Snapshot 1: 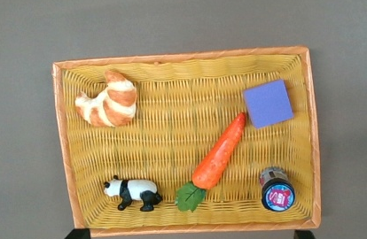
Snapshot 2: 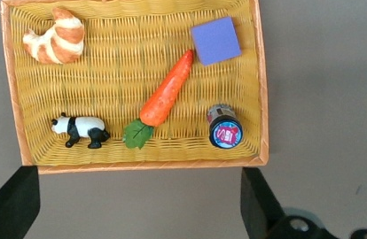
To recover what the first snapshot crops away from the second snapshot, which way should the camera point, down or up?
down
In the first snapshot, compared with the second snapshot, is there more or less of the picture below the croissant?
less
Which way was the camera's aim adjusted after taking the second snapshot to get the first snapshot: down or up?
up
